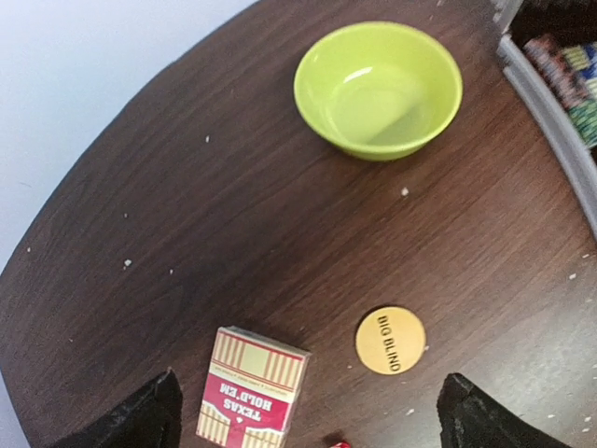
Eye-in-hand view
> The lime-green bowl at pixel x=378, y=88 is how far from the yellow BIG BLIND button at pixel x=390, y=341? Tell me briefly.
Roughly 0.192 metres in a straight line.
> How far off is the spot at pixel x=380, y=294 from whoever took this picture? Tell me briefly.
Roughly 0.212 metres from the viewpoint.
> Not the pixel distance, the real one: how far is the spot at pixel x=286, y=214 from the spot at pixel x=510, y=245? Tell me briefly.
0.171 metres
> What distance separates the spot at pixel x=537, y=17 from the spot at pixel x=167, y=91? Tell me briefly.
Around 0.379 metres, point to point.
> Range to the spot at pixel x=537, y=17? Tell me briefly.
About 0.179 metres from the camera.
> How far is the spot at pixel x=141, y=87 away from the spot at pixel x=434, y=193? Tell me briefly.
Straight line: 0.339 metres.
